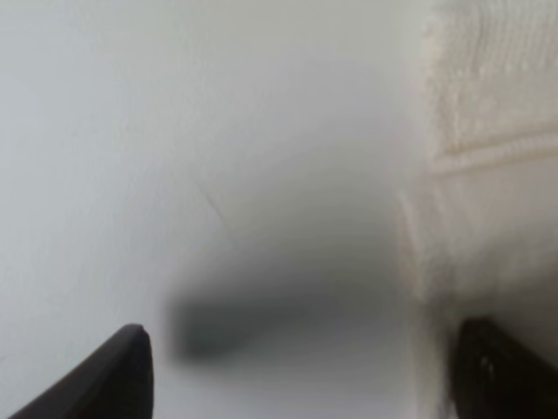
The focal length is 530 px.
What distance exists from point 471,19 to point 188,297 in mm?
83

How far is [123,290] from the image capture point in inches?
4.92

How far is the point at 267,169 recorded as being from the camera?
11.1 centimetres

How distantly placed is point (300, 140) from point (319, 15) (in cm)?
2.4

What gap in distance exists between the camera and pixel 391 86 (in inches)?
4.06

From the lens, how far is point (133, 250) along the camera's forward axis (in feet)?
0.398

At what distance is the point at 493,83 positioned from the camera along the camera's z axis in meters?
0.101

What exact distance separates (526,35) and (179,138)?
0.069 m

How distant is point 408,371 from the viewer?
12.5 cm

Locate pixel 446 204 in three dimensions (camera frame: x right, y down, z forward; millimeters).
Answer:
(35, -1, 110)

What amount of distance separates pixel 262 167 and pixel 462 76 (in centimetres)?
4.3

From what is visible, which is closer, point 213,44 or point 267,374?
point 213,44

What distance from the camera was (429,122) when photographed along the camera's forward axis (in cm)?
10.5

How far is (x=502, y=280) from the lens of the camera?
0.115 meters

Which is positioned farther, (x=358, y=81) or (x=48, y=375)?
(x=48, y=375)

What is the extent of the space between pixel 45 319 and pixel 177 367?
0.111 ft

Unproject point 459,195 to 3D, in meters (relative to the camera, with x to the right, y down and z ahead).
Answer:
(0.037, -0.003, 0.109)

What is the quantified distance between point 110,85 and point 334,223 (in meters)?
0.054

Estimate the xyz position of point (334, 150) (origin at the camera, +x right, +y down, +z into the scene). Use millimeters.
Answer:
(11, -12, 109)

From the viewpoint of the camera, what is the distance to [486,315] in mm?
118
